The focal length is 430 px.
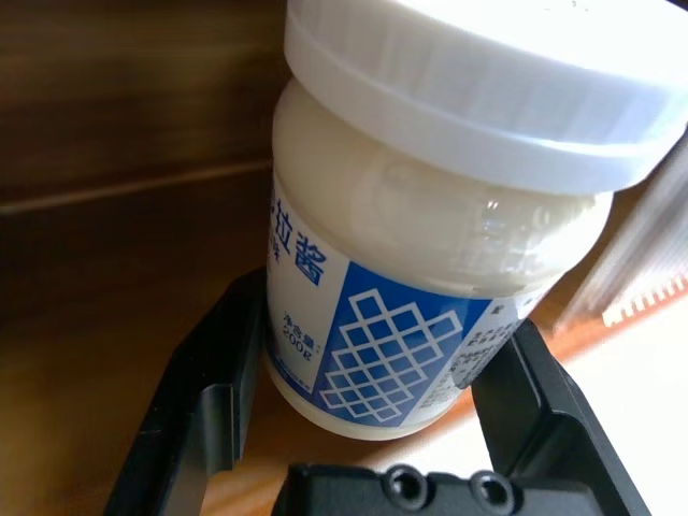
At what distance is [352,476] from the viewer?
59 millimetres

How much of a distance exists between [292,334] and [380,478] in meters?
0.029

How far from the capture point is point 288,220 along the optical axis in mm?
63

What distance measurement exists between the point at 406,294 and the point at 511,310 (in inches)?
0.67

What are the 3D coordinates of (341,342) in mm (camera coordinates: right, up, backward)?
(0, -14, -71)

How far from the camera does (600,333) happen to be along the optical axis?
0.485 feet

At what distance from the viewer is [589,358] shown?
0.466ft

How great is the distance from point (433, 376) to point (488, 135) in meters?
0.042

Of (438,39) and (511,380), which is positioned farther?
(511,380)

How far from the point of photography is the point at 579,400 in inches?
2.79

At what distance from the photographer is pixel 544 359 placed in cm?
7.7

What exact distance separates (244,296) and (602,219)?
0.208 ft

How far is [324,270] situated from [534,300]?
0.033 metres

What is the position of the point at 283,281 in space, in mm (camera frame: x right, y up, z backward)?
(-10, -4, -72)

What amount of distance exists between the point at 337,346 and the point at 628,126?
0.169ft

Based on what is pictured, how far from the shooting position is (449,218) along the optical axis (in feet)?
0.179

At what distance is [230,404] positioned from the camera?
70mm

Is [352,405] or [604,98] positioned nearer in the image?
[604,98]

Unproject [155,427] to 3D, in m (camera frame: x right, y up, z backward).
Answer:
(-0.028, -0.025, -0.062)

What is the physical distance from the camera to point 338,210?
0.057 m
